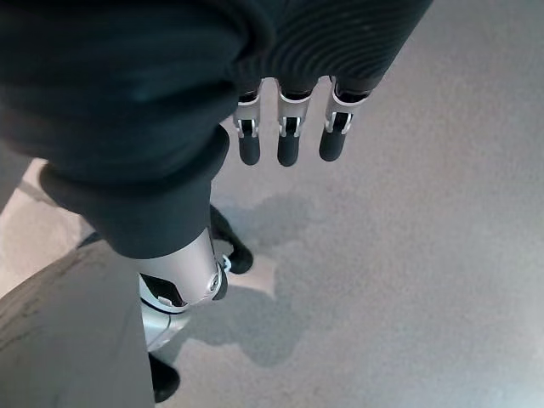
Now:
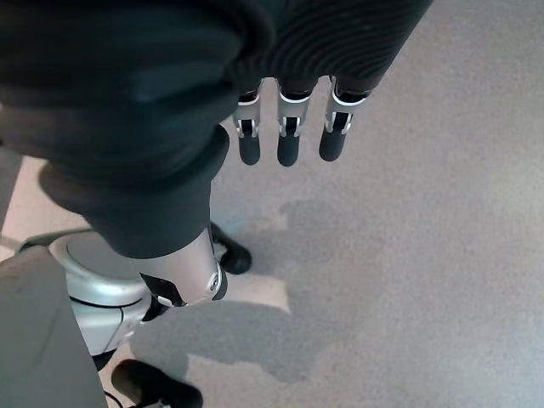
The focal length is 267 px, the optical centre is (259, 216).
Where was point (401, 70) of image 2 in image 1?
[454, 136]
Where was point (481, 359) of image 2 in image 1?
out of view
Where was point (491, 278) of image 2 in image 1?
[478, 348]
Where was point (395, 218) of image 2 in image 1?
[410, 271]
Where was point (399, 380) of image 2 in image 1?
out of view
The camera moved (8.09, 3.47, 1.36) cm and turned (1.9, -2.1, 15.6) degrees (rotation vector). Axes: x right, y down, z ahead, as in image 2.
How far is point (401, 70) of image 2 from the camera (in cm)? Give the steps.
Same point in image 1: (454, 136)
Lens distortion: small
Corrected for the turn = (454, 136) rotated by (-1.9, 2.1, -15.6) degrees = (438, 92)
Parallax in x = 438 − 401 = 37 px
Pixels from centre = 438 − 259 = 179 px
Depth = (focal length × move right − pixels from centre × move ahead) ÷ parallax = (267 × 8.09 − 179 × 1.36) ÷ 37 = (2160.03 − 243.44) ÷ 37 = 1916.59 ÷ 37 = 51.8 cm
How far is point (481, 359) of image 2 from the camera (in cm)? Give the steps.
Same point in image 1: out of view, so can't triangulate
Depth ≈ 46.4 cm
